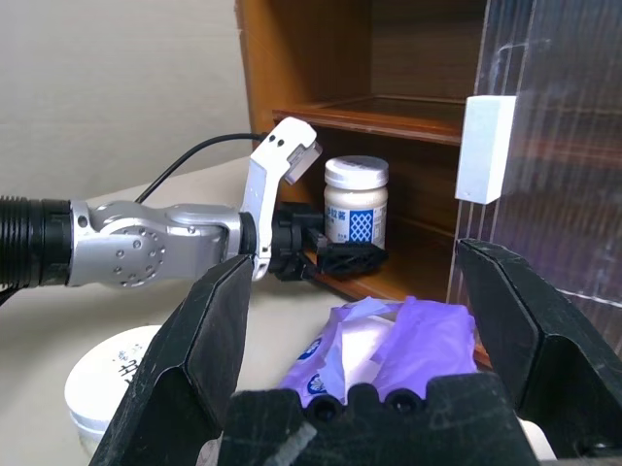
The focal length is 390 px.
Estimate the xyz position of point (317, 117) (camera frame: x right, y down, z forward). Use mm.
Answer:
(7, -97, 331)

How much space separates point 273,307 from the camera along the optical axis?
0.333 m

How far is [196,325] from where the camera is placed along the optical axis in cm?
7.4

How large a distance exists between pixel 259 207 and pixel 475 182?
0.482 feet

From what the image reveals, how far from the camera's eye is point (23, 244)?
211 millimetres

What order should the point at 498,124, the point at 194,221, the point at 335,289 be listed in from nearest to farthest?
the point at 498,124 → the point at 194,221 → the point at 335,289

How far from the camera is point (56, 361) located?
0.261 m

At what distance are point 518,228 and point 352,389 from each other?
7.77 inches

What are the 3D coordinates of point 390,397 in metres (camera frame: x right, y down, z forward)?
(0.013, 0.027, 0.061)

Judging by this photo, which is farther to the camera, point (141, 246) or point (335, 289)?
point (335, 289)

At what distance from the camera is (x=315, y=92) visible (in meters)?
0.387

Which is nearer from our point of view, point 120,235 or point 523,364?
point 523,364

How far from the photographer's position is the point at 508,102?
0.651 ft

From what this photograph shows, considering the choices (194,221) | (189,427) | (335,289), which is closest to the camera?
(189,427)

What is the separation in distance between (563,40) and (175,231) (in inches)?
9.59

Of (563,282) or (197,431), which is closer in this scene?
(197,431)

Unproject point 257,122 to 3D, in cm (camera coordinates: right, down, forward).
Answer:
(-4.7, -9.8, 35.0)

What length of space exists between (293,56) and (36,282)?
27.6cm

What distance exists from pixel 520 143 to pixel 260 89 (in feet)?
0.718

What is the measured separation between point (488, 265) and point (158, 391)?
7.4 cm

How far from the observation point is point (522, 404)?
0.073 m

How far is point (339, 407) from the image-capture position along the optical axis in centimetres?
6.0

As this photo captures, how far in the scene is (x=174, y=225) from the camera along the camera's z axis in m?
0.257
